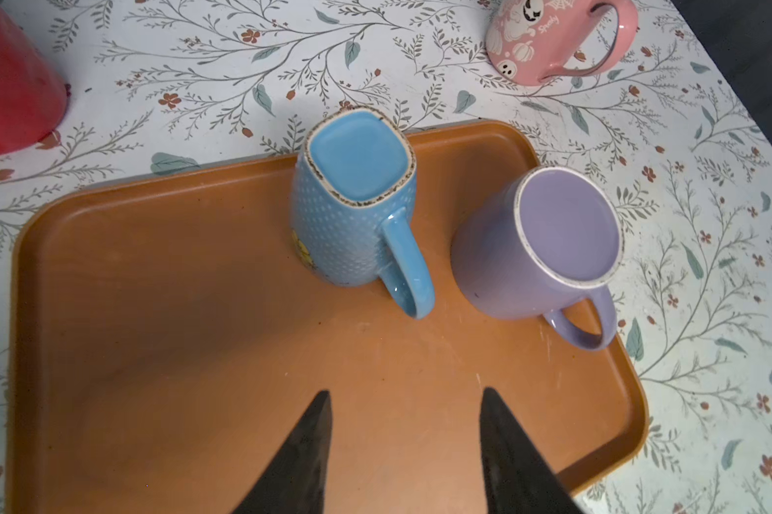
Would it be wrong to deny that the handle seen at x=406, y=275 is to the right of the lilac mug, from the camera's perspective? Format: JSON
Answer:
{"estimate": "no"}
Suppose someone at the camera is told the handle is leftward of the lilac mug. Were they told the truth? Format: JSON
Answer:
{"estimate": "yes"}
